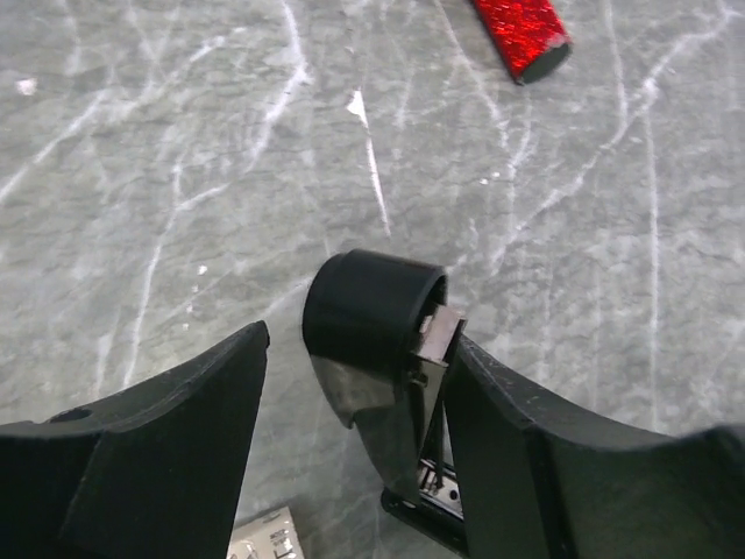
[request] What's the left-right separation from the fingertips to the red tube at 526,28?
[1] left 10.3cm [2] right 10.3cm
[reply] [2] right 10.3cm
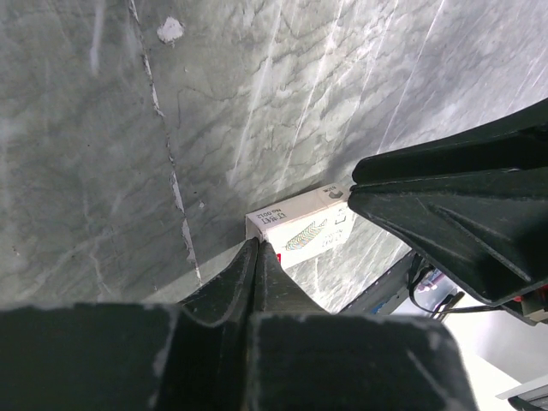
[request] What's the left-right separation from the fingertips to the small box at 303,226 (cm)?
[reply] Right 2.0cm.
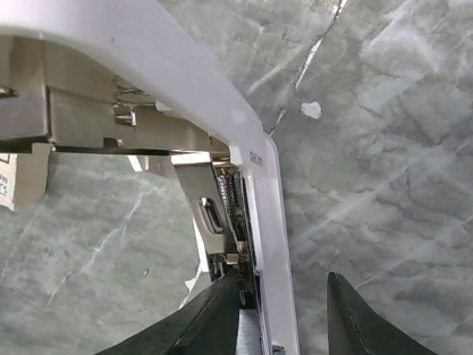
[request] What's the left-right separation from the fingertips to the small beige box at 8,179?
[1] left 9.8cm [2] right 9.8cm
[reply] [1] left 9.8cm
